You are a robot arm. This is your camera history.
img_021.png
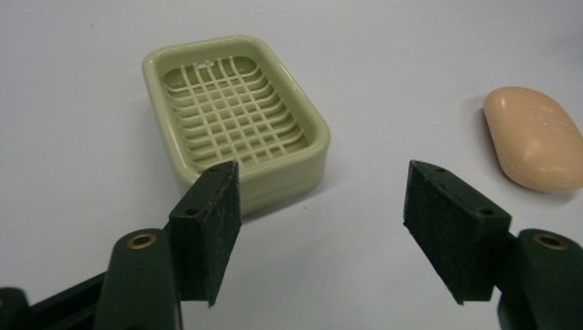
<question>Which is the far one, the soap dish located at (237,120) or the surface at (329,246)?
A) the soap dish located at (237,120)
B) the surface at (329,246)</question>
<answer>A) the soap dish located at (237,120)</answer>
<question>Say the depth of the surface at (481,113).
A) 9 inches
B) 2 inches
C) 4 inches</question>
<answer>A) 9 inches</answer>
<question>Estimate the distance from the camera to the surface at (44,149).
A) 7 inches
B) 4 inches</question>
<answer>A) 7 inches</answer>
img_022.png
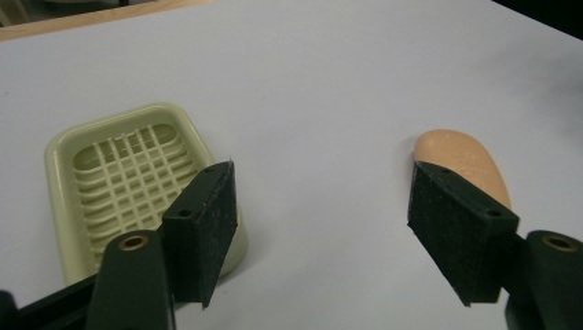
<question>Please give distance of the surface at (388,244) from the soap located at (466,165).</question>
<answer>3 inches</answer>
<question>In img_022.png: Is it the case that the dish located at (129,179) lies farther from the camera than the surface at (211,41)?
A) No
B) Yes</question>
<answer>A) No</answer>
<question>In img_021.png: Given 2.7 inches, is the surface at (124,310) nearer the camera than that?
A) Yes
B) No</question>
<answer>A) Yes</answer>
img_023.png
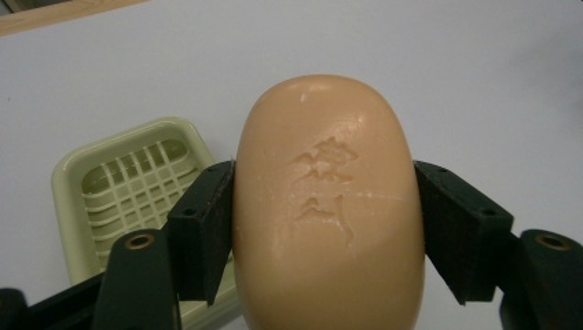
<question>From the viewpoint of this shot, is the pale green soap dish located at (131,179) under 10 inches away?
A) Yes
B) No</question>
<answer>A) Yes</answer>
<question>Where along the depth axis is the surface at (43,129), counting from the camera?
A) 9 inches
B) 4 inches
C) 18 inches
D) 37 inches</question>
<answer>A) 9 inches</answer>
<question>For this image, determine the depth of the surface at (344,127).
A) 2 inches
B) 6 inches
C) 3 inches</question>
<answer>C) 3 inches</answer>
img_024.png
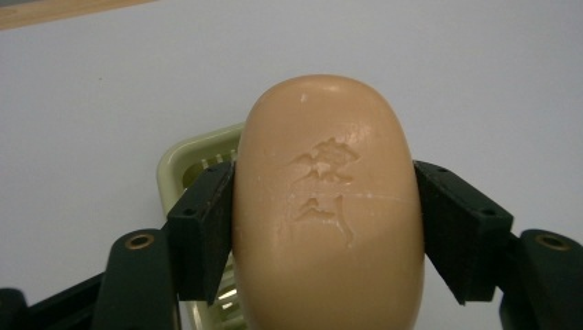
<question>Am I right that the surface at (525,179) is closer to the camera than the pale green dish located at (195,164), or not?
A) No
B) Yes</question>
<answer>A) No</answer>
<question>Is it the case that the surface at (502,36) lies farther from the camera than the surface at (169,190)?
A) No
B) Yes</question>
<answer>B) Yes</answer>
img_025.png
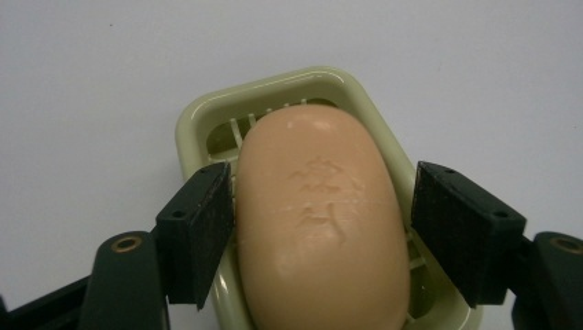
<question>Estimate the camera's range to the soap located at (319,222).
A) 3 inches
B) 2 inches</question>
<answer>A) 3 inches</answer>
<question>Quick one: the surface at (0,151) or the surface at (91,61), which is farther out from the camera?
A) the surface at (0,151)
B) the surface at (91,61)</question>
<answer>B) the surface at (91,61)</answer>
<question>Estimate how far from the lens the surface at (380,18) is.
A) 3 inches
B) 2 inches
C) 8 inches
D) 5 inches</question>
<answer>C) 8 inches</answer>
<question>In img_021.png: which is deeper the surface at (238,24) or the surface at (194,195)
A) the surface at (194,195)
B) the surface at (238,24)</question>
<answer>B) the surface at (238,24)</answer>
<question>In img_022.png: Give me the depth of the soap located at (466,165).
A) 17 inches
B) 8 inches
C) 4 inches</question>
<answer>B) 8 inches</answer>
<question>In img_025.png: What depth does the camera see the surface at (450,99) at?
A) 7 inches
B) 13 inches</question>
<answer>A) 7 inches</answer>
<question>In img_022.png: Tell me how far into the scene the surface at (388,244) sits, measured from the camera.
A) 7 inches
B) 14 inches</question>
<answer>A) 7 inches</answer>
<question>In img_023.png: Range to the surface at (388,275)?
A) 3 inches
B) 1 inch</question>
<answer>A) 3 inches</answer>
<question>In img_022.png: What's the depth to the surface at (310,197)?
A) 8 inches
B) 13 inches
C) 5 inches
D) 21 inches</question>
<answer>A) 8 inches</answer>
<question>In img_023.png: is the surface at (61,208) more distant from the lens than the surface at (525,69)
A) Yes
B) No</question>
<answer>B) No</answer>
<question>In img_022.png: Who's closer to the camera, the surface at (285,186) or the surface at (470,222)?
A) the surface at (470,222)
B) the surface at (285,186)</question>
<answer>A) the surface at (470,222)</answer>
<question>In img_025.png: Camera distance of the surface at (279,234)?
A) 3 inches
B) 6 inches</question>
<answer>A) 3 inches</answer>
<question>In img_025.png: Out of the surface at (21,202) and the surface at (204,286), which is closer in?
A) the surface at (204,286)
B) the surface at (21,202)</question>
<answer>A) the surface at (204,286)</answer>
